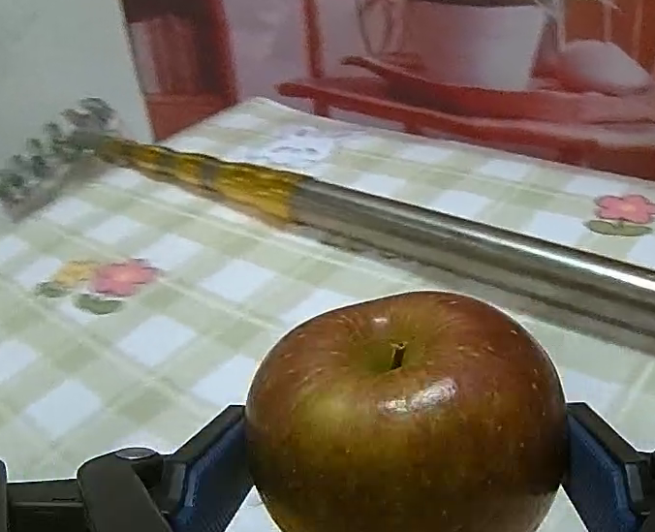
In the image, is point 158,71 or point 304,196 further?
point 158,71

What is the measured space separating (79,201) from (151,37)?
442mm

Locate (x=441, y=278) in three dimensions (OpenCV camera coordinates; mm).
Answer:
(59, 7, 373)

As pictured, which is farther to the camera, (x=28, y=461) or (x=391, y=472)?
(x=28, y=461)

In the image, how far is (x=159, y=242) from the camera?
0.462 metres

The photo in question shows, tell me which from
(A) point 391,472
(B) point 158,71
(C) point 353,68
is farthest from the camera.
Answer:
(B) point 158,71

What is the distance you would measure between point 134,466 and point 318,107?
74.4cm

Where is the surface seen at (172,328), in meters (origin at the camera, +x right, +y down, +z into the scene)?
(-0.082, 0.033, 0.378)

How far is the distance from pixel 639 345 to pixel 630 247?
0.286 feet

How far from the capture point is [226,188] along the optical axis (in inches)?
19.06

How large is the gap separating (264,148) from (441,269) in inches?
9.57

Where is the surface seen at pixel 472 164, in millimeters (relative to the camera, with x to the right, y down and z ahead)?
(99, -70, 488)

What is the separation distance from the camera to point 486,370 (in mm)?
105

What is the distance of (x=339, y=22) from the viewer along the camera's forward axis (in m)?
0.740

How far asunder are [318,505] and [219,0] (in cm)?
80.0

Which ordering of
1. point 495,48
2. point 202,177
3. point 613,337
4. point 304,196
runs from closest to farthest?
point 613,337 < point 304,196 < point 202,177 < point 495,48

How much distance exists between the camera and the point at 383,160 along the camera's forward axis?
513mm

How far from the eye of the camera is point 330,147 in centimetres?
55.5

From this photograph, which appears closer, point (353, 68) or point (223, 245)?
point (223, 245)

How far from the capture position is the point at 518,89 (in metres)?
0.654

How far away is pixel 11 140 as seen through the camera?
1.420 metres

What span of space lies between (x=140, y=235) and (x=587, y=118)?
1.342 feet

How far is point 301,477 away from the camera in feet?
0.342
